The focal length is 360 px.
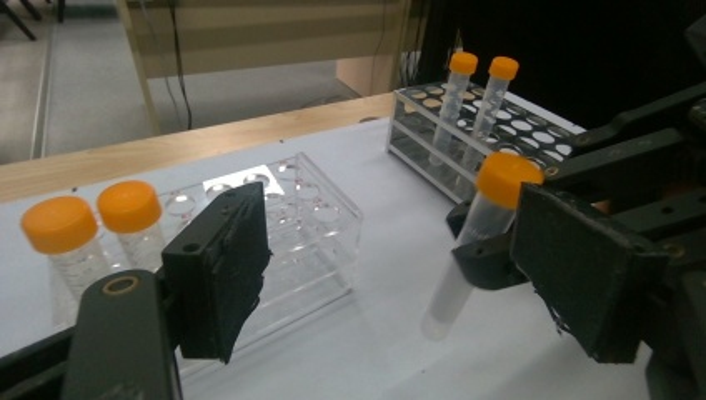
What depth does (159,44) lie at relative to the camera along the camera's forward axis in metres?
1.286

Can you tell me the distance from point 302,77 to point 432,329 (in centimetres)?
235.4

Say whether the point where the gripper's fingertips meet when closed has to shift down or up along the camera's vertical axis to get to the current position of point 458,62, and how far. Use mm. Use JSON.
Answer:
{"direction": "up", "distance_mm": 115}

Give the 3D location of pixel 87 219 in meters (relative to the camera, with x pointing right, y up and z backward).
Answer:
(-0.098, -0.007, -0.133)

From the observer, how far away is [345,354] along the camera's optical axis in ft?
0.738

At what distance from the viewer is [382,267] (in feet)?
0.927

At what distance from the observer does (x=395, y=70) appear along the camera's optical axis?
1811 millimetres

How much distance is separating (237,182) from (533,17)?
4.077 ft

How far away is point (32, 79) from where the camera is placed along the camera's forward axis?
205.1cm

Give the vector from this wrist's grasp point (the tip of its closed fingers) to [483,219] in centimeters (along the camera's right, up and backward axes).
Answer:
(3.9, -0.5, -2.4)

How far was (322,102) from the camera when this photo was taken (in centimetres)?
207.9

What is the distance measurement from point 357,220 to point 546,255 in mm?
137

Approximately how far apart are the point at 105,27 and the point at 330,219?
362.5 centimetres

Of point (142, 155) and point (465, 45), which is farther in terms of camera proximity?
point (465, 45)

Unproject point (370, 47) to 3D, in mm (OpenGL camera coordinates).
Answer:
(83, 714, -1689)

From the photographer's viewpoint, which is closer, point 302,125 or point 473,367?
point 473,367

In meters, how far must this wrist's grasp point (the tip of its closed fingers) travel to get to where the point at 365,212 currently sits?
0.219

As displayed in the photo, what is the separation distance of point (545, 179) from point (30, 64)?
3.033m

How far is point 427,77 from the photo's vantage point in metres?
1.508

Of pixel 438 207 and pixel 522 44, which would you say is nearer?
pixel 438 207

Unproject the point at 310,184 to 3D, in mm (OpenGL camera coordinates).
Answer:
(-28, 11, -239)

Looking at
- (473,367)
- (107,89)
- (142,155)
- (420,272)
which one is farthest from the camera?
(107,89)

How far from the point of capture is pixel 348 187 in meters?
0.358

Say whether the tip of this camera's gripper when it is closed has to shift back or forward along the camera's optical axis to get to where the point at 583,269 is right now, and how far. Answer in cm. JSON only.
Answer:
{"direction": "back", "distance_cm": 3.7}

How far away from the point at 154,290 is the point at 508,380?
224 millimetres

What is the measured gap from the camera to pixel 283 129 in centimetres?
47.6

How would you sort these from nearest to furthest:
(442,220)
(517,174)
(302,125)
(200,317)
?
(200,317)
(517,174)
(442,220)
(302,125)
